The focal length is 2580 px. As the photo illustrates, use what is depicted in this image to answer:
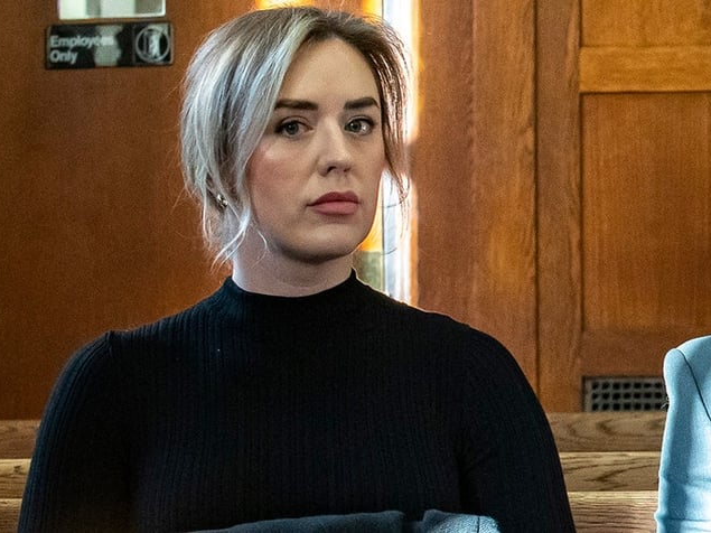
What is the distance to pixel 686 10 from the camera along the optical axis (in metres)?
5.86

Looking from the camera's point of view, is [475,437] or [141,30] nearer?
[475,437]

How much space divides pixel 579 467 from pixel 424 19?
2001 mm

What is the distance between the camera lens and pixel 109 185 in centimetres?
611

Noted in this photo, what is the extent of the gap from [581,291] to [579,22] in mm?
616

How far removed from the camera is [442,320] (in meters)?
3.22

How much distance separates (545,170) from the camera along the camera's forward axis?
19.5 feet

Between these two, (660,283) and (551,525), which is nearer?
(551,525)

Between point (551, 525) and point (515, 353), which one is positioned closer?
point (551, 525)

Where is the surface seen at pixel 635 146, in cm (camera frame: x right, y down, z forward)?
(64, -27, 589)

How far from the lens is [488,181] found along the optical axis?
19.6ft

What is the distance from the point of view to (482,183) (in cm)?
597

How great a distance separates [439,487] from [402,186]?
0.69 m

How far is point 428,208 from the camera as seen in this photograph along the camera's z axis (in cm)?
601

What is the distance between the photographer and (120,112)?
609 centimetres

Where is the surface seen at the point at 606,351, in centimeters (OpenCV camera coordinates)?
(57, 19, 590)

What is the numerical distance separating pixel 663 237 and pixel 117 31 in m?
1.37

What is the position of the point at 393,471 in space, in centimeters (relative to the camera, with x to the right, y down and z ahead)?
(4, 23, 295)

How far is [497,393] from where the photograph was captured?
3075 mm

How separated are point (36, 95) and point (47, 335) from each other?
22.3 inches

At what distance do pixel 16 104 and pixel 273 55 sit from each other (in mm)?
3140
